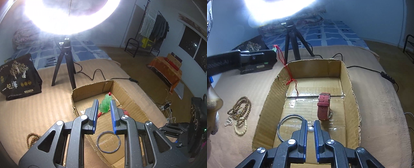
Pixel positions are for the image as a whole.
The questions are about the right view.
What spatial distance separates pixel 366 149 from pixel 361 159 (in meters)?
0.14

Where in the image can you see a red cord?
(282, 60)

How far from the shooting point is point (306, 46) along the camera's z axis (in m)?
0.38

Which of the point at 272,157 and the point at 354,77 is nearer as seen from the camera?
the point at 272,157

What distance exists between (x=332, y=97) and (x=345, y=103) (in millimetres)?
41

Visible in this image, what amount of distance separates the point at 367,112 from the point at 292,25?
0.34 m

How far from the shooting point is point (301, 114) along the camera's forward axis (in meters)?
0.22

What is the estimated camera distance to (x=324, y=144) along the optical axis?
0.240 ft

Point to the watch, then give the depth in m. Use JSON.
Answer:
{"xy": [323, 106], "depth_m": 0.172}

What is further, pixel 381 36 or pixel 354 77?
pixel 381 36

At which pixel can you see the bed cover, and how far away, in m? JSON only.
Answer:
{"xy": [380, 100], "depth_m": 0.217}

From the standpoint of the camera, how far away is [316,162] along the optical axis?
0.14 meters

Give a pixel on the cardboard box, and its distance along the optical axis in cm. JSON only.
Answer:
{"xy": [353, 100], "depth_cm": 16.9}

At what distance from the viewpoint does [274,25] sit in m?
0.91

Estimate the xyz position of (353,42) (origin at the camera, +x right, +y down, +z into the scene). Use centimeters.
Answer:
(26.0, -25.8, 52.2)

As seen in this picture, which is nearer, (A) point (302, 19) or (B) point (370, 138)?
(B) point (370, 138)

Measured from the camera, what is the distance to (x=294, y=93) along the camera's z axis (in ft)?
0.90

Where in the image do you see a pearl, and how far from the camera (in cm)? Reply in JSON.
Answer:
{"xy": [311, 130], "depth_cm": 18.9}

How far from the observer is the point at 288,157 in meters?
0.06

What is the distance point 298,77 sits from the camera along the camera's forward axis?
0.32m

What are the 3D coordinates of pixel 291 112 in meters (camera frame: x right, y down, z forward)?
(-0.047, 0.070, 0.231)

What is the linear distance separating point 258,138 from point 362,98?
258 mm
